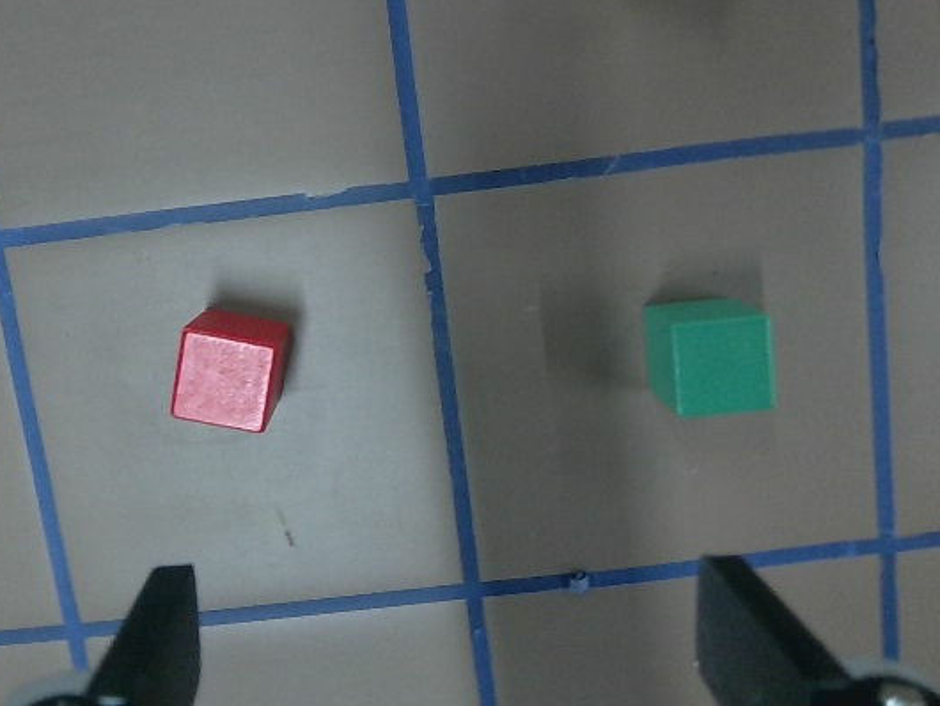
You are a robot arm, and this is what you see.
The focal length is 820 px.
required lateral move for the red block located at (233, 352):
left
the green cube located at (710, 346) distance (gripper tips) (millimetres):
282
fingertip plane to the red block located at (233, 352) (millimetres):
242
